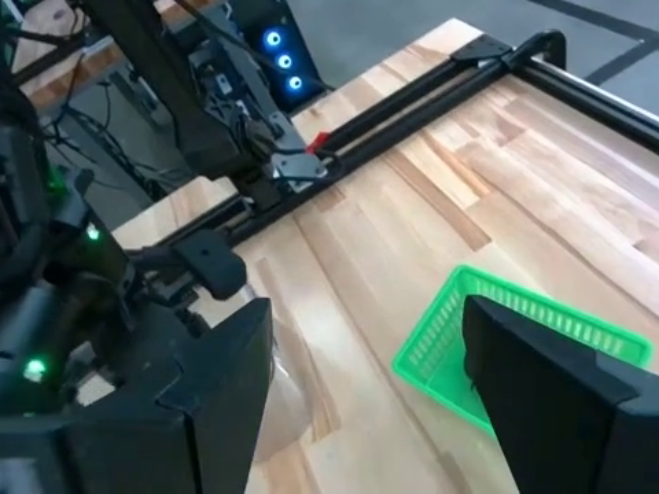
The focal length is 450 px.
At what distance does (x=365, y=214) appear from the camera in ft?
1.786

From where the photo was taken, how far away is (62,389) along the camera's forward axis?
0.233 meters

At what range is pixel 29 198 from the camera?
0.217 meters

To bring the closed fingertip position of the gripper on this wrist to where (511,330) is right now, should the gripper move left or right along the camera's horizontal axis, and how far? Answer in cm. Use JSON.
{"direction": "right", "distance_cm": 2.3}

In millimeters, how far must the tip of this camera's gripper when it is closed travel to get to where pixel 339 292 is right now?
384

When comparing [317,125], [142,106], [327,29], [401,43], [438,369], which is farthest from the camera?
[327,29]

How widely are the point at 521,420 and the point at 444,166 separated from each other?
1.606 feet

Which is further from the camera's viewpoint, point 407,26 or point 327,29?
point 327,29

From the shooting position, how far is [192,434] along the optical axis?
0.198ft

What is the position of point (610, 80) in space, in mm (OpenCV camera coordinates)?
(1061, -631, 1658)

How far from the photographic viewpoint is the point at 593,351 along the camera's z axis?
0.244 feet

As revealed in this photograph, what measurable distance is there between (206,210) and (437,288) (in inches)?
14.54

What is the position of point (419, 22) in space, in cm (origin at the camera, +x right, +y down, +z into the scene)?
(48.5, -121.1, 238.7)

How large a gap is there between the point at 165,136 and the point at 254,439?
246.3 cm

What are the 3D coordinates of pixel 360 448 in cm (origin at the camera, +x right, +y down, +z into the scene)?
(2.7, 17.5, 38.9)

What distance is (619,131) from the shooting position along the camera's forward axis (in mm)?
474

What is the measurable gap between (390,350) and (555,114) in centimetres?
34.5

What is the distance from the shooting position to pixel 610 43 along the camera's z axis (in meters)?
1.769

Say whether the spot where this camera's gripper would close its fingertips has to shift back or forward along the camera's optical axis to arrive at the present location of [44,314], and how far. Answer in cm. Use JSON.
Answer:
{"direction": "forward", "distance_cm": 11.5}

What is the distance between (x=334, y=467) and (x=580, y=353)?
1.181 feet

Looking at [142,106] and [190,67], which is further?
[142,106]

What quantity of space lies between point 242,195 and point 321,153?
0.411 ft

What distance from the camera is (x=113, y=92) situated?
2.415 metres

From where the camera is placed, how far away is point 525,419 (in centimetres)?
8.0

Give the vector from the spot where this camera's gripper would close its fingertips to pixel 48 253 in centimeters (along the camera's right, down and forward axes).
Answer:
(-15.9, -1.5, 12.6)

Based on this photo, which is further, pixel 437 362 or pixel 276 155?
pixel 276 155

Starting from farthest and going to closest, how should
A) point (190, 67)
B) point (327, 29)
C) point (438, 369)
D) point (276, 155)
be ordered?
1. point (327, 29)
2. point (276, 155)
3. point (190, 67)
4. point (438, 369)
